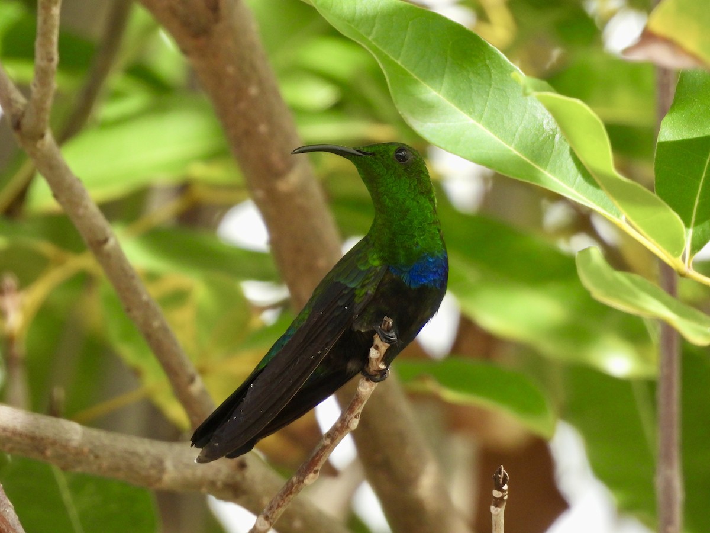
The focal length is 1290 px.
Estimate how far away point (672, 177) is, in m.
0.329
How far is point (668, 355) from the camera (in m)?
0.421
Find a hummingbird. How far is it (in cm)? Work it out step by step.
Location: (345, 305)
Opposite edges: (209, 461), (430, 180)
Apparent span = sqrt((430 - 209)^2 + (461 - 180)^2) = 357 px
Actual span: about 9.5 cm
Depth = focal length * actual span / apparent span = 1290 * 9.5 / 357 = 34.3 cm
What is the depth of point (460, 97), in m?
0.335
